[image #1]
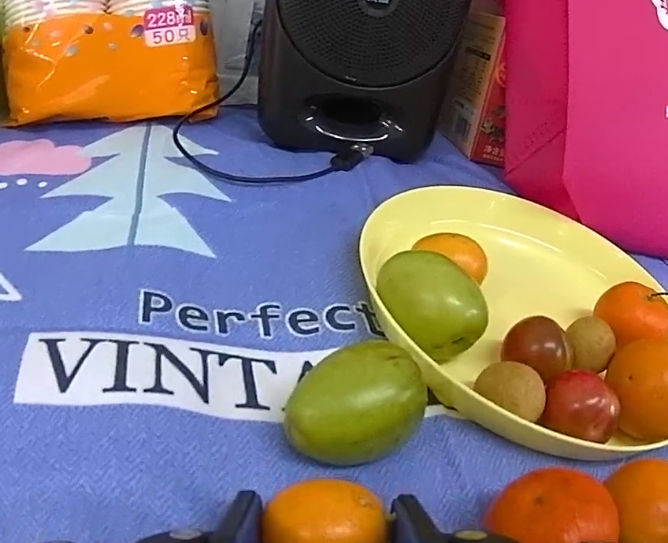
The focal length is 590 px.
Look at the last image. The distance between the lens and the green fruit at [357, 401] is 175 mm.
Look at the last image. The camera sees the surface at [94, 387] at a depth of 184 mm.
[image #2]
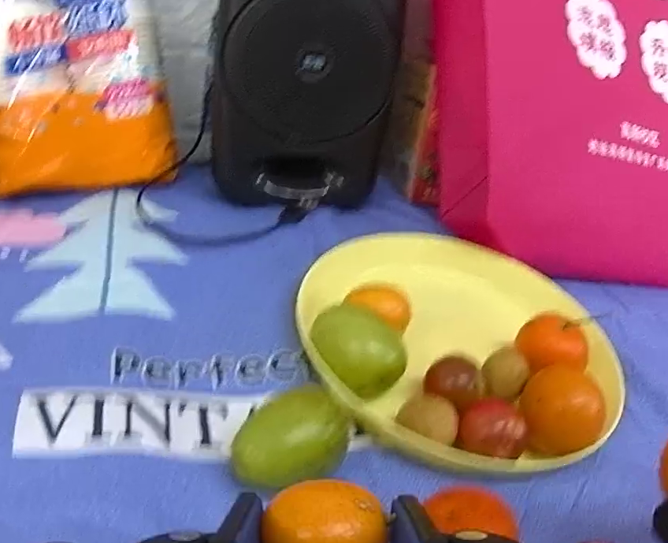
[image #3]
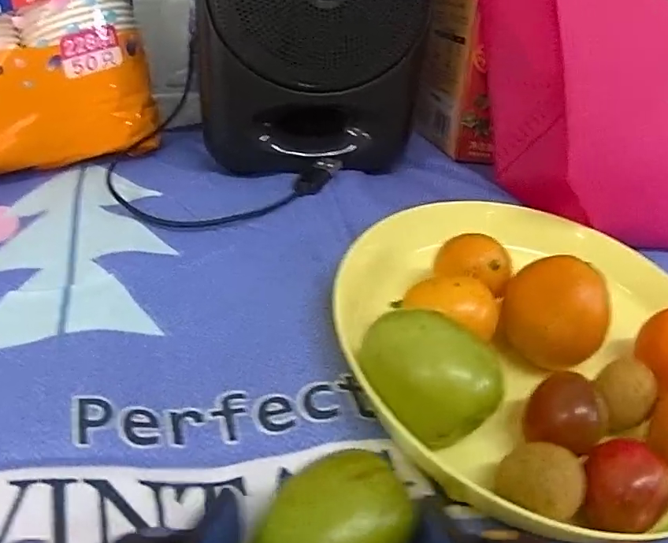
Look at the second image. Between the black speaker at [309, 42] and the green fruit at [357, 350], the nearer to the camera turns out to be the green fruit.
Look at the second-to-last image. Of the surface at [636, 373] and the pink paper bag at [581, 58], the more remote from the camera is the pink paper bag at [581, 58].
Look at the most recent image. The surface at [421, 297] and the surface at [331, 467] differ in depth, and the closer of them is the surface at [331, 467].
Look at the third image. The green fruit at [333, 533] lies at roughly 123 mm from the camera.
